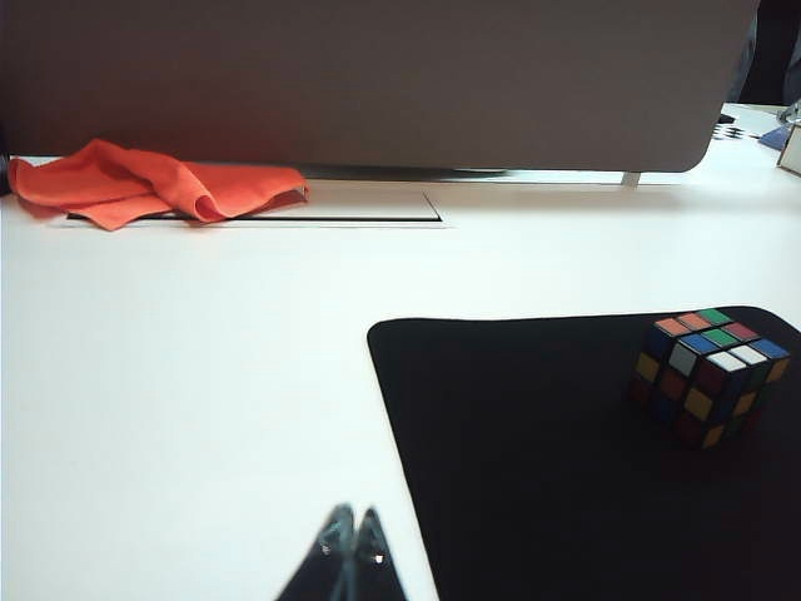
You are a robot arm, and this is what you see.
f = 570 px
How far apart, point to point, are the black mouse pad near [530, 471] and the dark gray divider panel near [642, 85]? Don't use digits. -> Sixty centimetres.
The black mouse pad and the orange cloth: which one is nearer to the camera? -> The black mouse pad.
